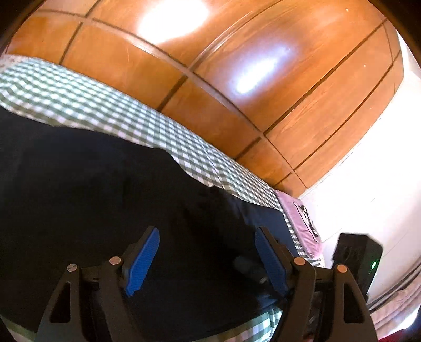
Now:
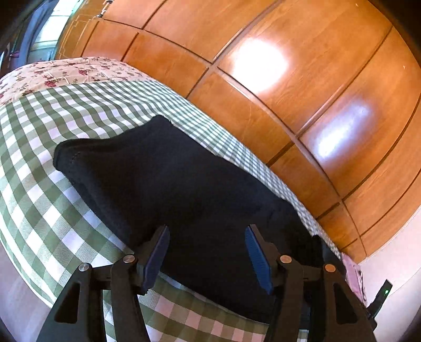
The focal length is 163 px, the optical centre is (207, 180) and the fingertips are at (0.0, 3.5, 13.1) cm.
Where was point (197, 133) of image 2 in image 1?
[49, 101]
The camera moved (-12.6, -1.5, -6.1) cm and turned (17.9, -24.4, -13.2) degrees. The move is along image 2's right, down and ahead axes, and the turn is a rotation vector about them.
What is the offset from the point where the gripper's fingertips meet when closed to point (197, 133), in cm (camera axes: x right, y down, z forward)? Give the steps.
In image 1: (49, 101)
Lens distortion: too large to triangulate
Depth by eye ≈ 33.5 cm
Right of the camera ≈ -2.2 cm
Down from the camera ≈ -10.0 cm
From the fingertips = (right, down, depth) - fingertips = (-2.2, -10.0, 33.5) - (0.0, 3.5, 13.1) = (-2.2, -13.5, 20.4) cm
Between the fingers? no
